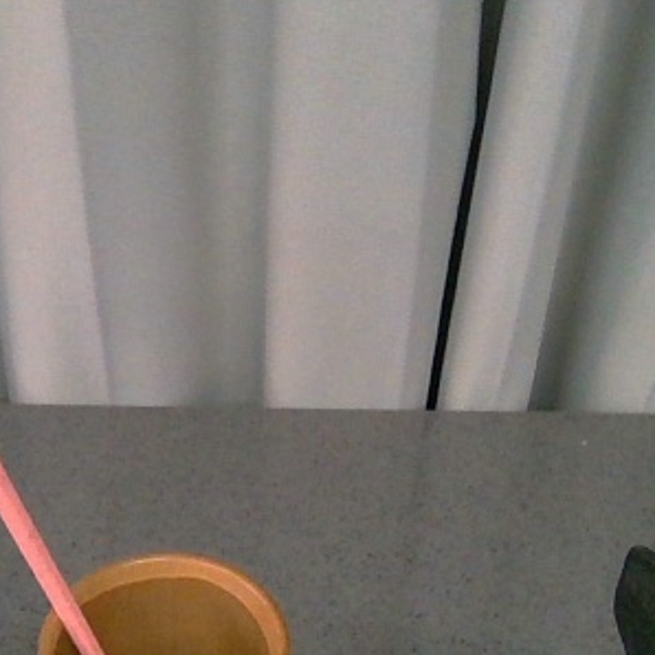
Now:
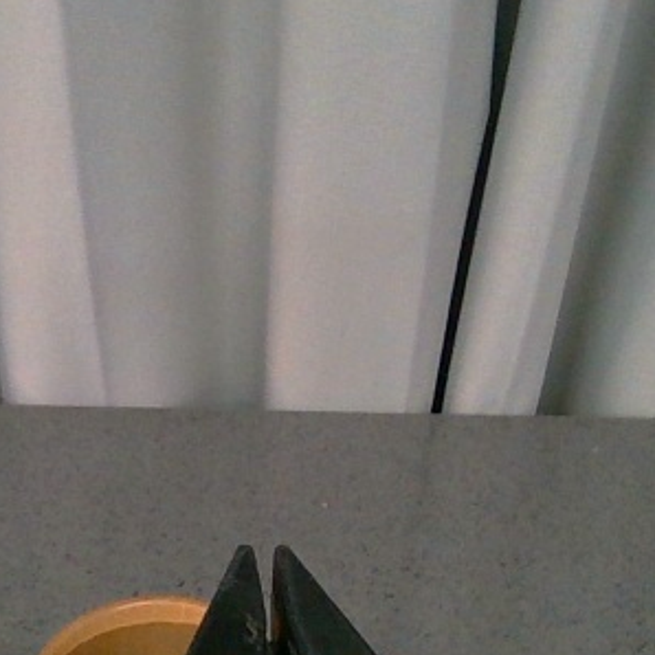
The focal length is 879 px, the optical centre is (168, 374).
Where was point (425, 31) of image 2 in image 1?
[412, 40]
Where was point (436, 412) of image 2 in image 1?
[430, 408]
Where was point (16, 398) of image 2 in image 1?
[23, 398]
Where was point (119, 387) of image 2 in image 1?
[123, 386]
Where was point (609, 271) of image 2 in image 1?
[596, 270]
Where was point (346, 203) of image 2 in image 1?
[339, 205]
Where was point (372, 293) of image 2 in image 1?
[366, 292]
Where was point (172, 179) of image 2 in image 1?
[172, 183]
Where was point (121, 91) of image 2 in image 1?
[123, 99]
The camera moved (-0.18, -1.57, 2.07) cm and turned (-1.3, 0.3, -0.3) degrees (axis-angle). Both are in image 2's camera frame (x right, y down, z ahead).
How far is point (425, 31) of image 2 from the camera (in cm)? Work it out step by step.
Same point in image 1: (412, 40)
Lens distortion: small
Without the rotation = (412, 40) rotated by (1.3, -0.3, 0.3) degrees = (411, 19)
Disparity in x = 411 − 425 = -14 px
Pixels from centre = 411 − 168 = 243 px
Depth = (focal length × move right − pixels from centre × move ahead) ÷ disparity = (879 × (-0.18) − 243 × 2.07) ÷ (-14) = (-158.22 − 503.01) ÷ (-14) = -661.23 ÷ (-14) = 47.2 cm
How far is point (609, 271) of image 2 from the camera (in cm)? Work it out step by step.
Same point in image 1: (596, 270)
Lens distortion: small
Without the rotation = (596, 270) rotated by (1.3, -0.3, 0.3) degrees = (592, 252)
Disparity in y = 252 − 271 = -19 px
Pixels from centre = 252 − 374 = -122 px
Depth = (focal length × move down − pixels from centre × move ahead) ÷ disparity = (879 × (-1.57) − (-122) × 2.07) ÷ (-19) = (-1380.03 − (-252.54)) ÷ (-19) = -1127.49 ÷ (-19) = 59.3 cm
